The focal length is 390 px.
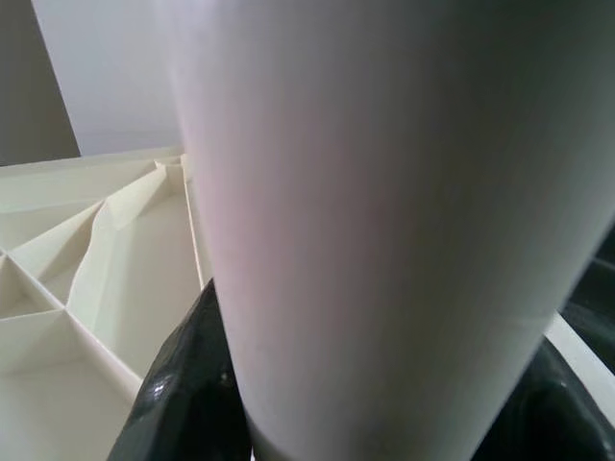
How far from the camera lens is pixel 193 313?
0.069m

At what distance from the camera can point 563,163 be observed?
4.4cm

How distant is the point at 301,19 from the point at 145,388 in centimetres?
5.6

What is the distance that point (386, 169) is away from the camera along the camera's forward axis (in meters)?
0.043

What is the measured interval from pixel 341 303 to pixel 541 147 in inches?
1.17

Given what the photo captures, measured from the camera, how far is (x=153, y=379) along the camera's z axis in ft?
0.197

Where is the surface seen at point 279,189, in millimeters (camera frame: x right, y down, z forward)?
(-3, -4, 48)

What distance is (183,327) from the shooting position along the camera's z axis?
68mm

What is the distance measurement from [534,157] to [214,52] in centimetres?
3.9

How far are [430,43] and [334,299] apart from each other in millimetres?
32

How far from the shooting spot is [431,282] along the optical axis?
49mm

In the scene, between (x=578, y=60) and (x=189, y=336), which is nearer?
(x=578, y=60)

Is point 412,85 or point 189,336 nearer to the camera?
point 412,85

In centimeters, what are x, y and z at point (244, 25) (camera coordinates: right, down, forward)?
(-0.7, -2.1, 4.2)

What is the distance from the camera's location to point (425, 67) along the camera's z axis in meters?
0.039

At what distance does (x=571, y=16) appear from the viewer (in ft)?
0.123

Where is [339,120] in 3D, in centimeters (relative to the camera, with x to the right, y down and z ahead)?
(0.3, -1.1, 4.2)

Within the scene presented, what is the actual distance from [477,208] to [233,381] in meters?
0.044

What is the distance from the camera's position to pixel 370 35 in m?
0.038
